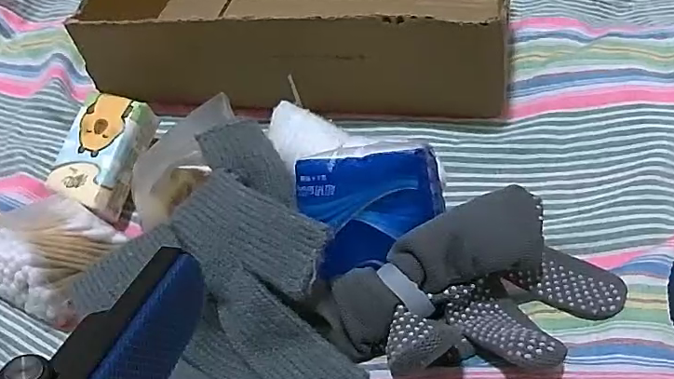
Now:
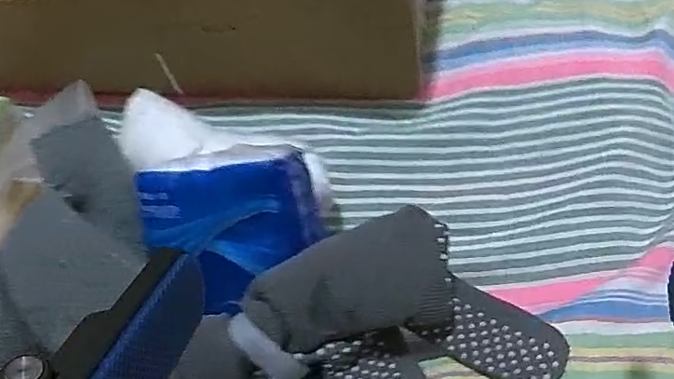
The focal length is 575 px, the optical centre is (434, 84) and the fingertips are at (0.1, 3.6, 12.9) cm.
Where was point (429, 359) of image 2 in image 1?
[524, 303]
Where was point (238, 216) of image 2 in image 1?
[385, 192]
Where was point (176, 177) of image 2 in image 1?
[333, 163]
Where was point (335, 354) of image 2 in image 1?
[457, 294]
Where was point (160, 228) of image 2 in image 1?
[316, 203]
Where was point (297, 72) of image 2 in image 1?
[407, 93]
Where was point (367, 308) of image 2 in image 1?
[487, 256]
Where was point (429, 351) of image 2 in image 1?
[523, 296]
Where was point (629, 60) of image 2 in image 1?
[664, 91]
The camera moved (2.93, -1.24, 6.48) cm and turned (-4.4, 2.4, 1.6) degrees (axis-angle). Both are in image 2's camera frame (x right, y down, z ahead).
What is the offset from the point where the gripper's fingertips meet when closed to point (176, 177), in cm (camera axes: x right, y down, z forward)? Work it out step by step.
Match in image 1: (333, 163)
Lens distortion: too large to triangulate
Depth by eye ≈ 15.7 cm
Right of the camera ≈ -7.7 cm
Down from the camera ≈ 2.8 cm
Offset = (right, down, depth) − fingertips = (-7.7, 2.8, 15.7) − (0.1, 3.6, 12.9) = (-7.8, -0.8, 2.8) cm
Would the fingertips close on that exact spot? no
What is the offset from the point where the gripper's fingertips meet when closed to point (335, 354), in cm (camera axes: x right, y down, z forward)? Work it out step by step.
Match in image 1: (457, 294)
Lens distortion: too large to triangulate
Depth by eye ≈ 14.5 cm
Right of the camera ≈ -2.7 cm
Down from the camera ≈ 7.5 cm
Offset = (right, down, depth) − fingertips = (-2.7, 7.5, 14.5) − (0.1, 3.6, 12.9) = (-2.8, 3.9, 1.6) cm
Would the fingertips close on that exact spot? no
